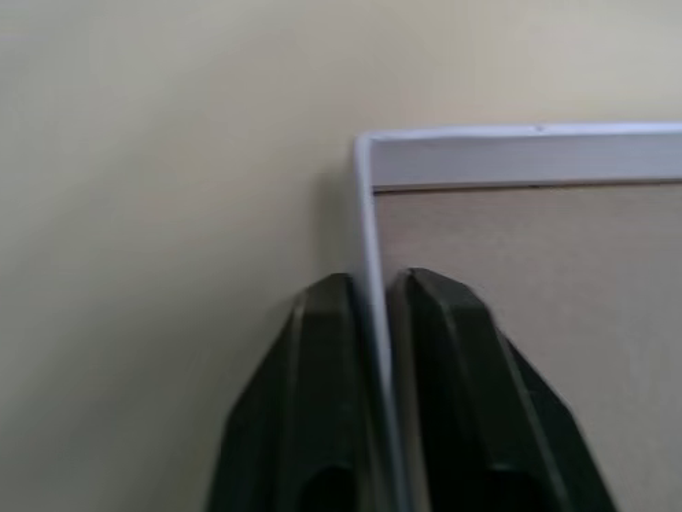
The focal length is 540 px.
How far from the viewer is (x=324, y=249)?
11.2 cm

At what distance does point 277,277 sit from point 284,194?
0.02 meters

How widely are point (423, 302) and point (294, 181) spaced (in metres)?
0.04

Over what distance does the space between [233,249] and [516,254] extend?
57 mm

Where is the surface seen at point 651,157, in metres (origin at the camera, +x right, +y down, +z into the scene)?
(0.065, -0.021, 0.111)

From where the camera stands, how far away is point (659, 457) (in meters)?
0.10

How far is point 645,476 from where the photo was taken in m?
0.10

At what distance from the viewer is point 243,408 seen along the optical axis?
6.7 centimetres

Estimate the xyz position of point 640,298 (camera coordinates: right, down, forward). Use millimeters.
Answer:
(61, 9, 110)

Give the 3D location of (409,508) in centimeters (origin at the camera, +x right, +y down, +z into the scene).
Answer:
(1.0, 3.6, 7.9)

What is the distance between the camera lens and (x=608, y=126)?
0.11 meters

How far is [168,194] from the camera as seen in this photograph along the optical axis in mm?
109

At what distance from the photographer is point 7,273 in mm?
100

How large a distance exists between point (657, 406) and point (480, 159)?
5.8cm

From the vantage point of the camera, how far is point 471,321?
0.07 meters

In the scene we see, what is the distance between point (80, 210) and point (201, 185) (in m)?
0.02

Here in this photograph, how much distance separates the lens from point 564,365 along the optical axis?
10.4cm
